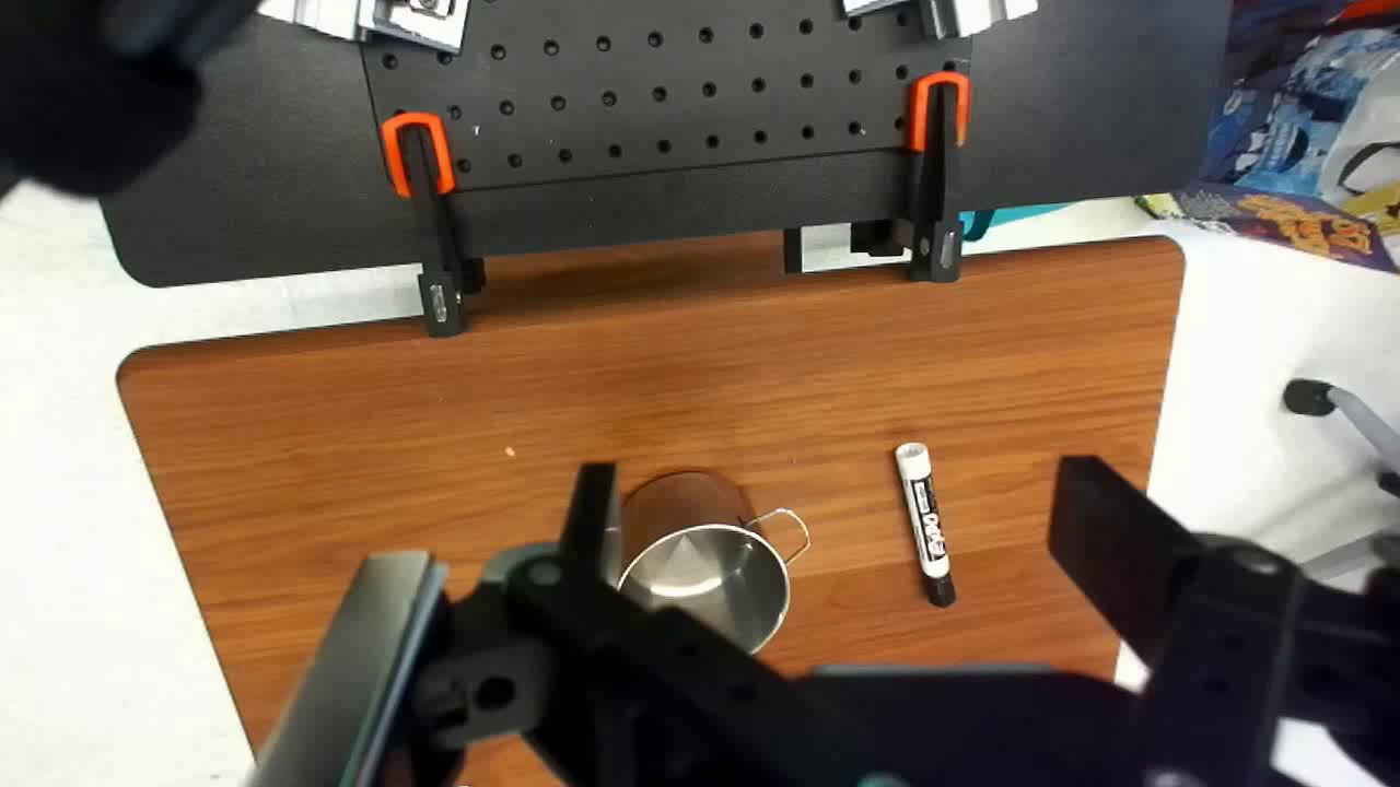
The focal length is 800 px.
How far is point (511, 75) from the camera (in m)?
0.390
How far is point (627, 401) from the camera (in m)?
0.458
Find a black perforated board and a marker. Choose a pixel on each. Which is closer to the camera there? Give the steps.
Black perforated board: pixel (595, 89), depth: about 39.8 cm
Marker: pixel (911, 455), depth: about 49.1 cm
Compare the depths: 39.8 < 49.1
Answer: black perforated board
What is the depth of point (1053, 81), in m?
0.435
